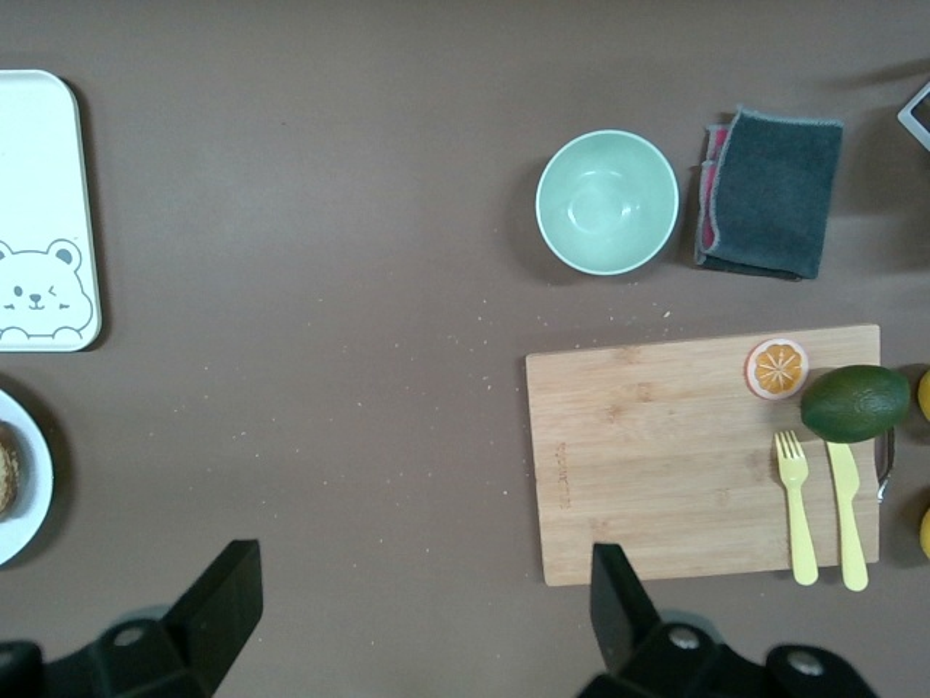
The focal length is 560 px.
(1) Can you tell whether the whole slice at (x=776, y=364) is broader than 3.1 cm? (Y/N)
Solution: Y
